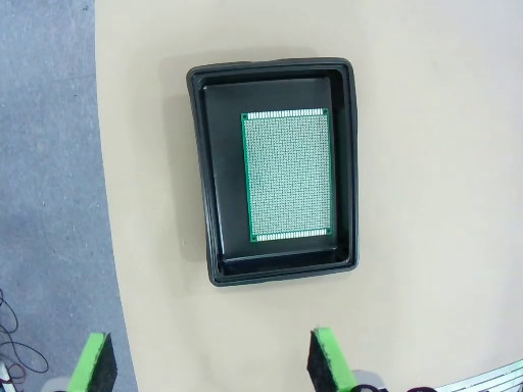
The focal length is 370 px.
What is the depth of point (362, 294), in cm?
36.9
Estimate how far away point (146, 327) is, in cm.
37.8
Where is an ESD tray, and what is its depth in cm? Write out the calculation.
Position in the image: (221, 200)
Edges: (200, 177), (358, 160)
Span in the image = sqrt((358 - 200)^2 + (177 - 160)^2) = 159 px
Actual span: about 13.6 cm
Distance from the camera = focal length * actual span / span in the image = 370 * 13.6 / 159 = 31.6 cm
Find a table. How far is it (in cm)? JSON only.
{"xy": [415, 129], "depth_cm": 31.7}
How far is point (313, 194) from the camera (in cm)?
33.4
